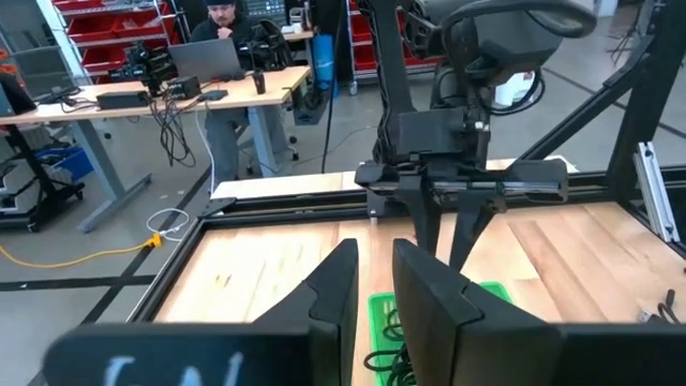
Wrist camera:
the person @ (228,26) z-depth - 2.45 m
camera range to the surface at (277,160) - 2.44 m
depth at the surface at (56,195) - 2.52 m
the surface at (59,100) to the surface at (348,337) depth separation - 1.97 m
the surface at (570,151) depth (from camera) - 2.43 m
closer to viewer the surface at (188,57) vs the surface at (370,273) - the surface at (370,273)
